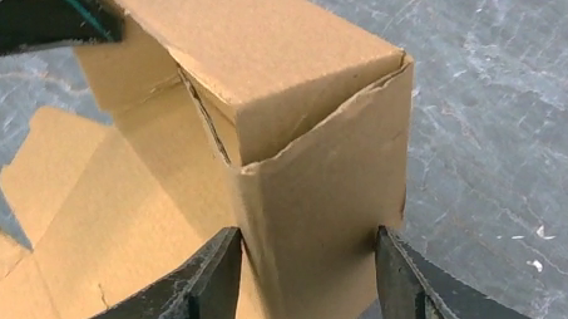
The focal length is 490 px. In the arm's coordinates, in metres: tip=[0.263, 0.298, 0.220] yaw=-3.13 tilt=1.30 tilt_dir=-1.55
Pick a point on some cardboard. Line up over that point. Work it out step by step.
Cardboard: at (258, 109)
Spot straight below the gripper: (306, 239)
Offset right in the picture: about -0.009 m
Offset up in the picture: about 0.020 m
Picture right, in the arm's axes = (cos(yaw), sin(yaw)) = (cos(-3.13), sin(-3.13)) = (-1.000, -0.012)
Picture up, in the arm's axes = (-sin(yaw), cos(yaw)) = (0.012, -1.000)
Move = offset right * picture right + offset up * picture up = -0.009 * (-1.000, -0.012) + 0.020 * (0.012, -1.000) = (0.009, -0.020) m
New position = tip + move = (0.263, 0.298) + (0.009, -0.020) = (0.272, 0.278) m
Distance to move = sqrt(0.009^2 + (-0.020)^2) = 0.022 m
Lined up already (within 0.02 m)? 0.022 >= 0.02, so no
